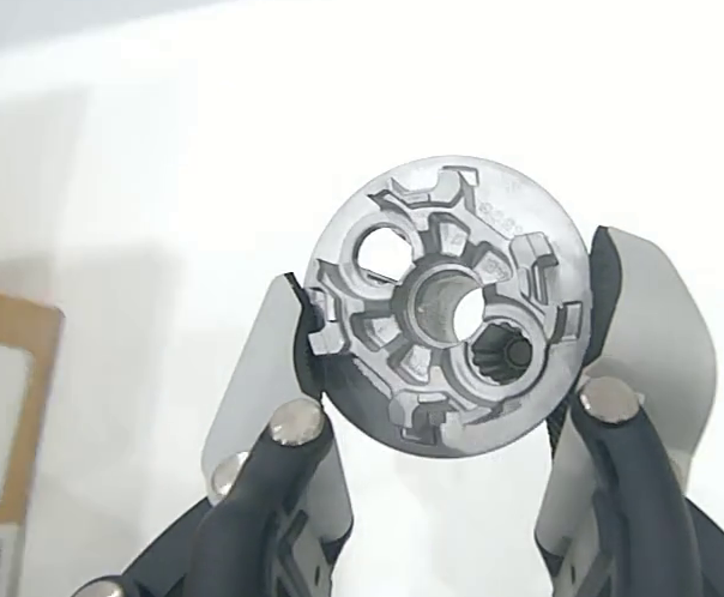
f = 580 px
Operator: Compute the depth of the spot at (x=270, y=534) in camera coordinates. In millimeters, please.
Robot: 78 mm
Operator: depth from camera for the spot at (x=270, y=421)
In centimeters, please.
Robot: 9 cm
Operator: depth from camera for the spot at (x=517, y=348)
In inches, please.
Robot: 4 in
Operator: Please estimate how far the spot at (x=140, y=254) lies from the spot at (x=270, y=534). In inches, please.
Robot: 11 in
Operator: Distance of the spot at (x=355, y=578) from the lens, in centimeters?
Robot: 25 cm
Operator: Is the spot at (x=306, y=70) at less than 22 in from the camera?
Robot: Yes
